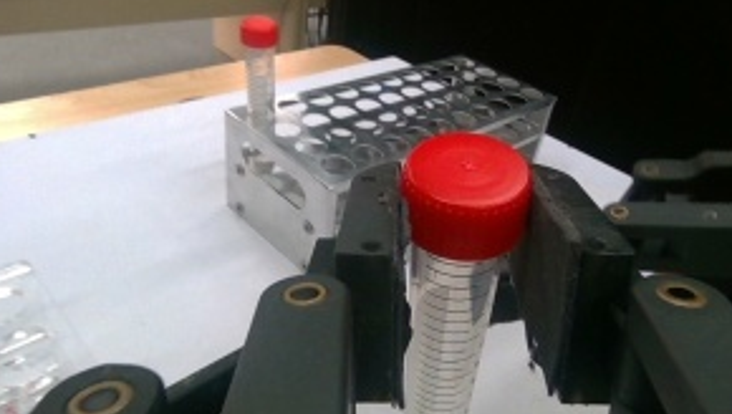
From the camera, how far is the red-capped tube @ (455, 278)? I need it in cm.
Approx. 10.4 centimetres
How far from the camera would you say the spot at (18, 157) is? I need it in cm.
Approx. 40.4 centimetres
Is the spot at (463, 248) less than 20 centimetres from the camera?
Yes
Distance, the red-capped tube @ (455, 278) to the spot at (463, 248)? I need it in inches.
Approx. 0.4 inches
